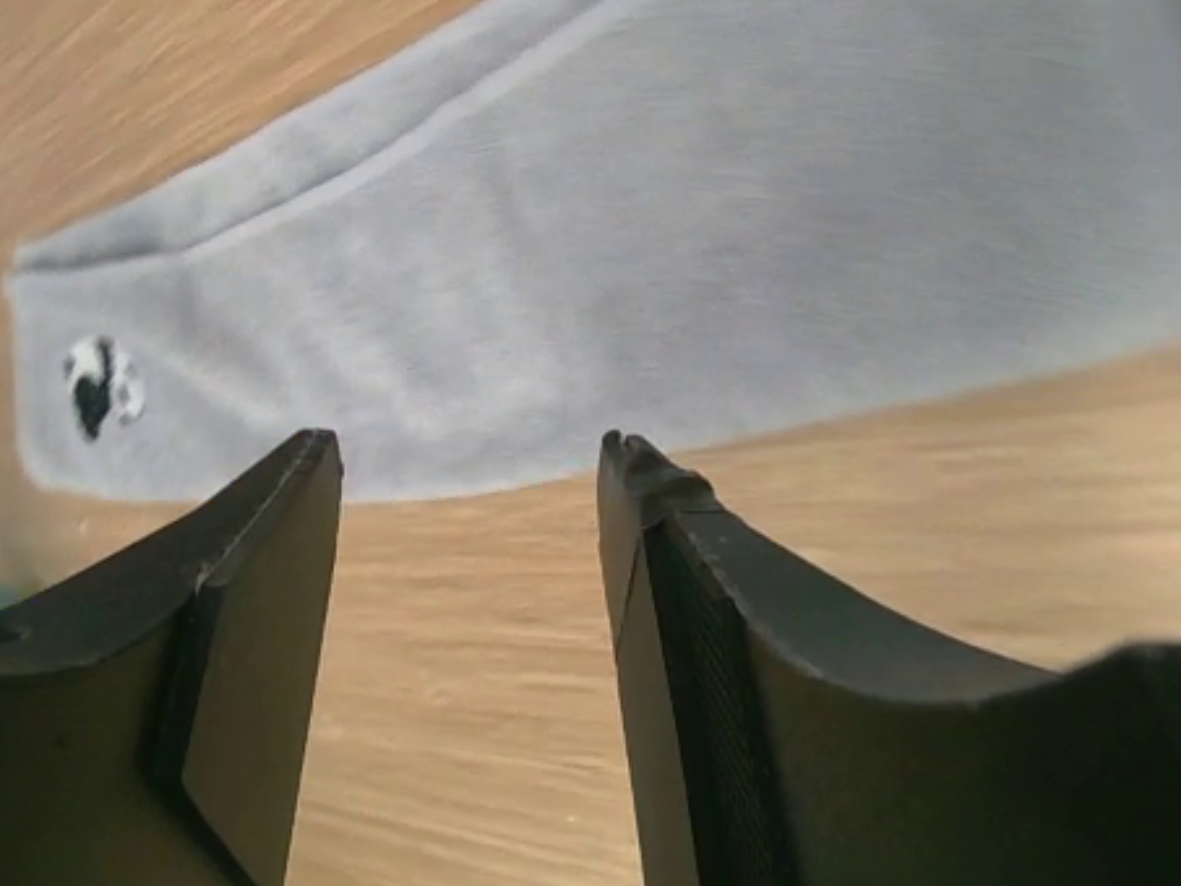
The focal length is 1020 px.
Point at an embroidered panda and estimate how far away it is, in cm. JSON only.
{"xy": [105, 386], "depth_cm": 48.5}
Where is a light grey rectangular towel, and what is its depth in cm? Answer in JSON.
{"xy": [882, 123], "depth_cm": 22.5}
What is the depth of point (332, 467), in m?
0.142
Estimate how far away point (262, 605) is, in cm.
9.7
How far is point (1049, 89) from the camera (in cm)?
20.3
